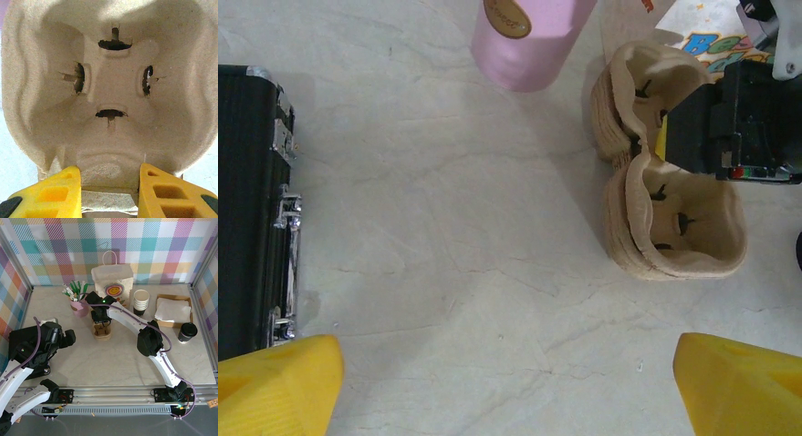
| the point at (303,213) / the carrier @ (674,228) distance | 33 cm |
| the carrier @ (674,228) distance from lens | 33 cm |
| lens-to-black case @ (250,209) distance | 24 cm |
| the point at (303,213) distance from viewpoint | 31 cm |
